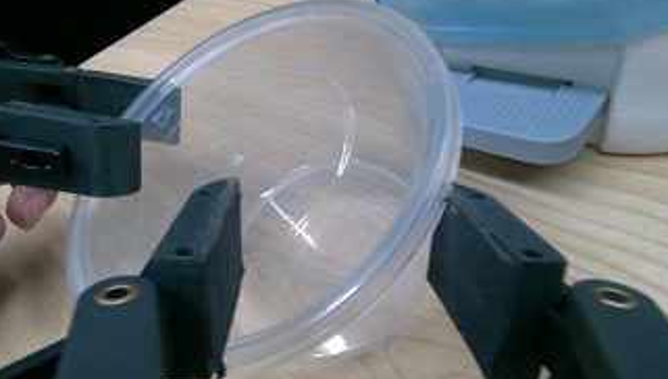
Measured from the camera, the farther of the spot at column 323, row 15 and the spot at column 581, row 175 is the spot at column 581, row 175.
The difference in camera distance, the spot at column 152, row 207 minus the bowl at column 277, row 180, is -1.1 inches.
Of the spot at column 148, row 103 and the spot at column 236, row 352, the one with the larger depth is the spot at column 148, row 103.
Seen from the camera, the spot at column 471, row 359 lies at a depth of 5.7 inches.
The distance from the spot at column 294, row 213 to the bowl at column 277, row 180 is 0.6 inches.
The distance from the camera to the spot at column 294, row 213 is 7.5 inches.
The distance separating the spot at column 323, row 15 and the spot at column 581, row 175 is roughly 4.8 inches.
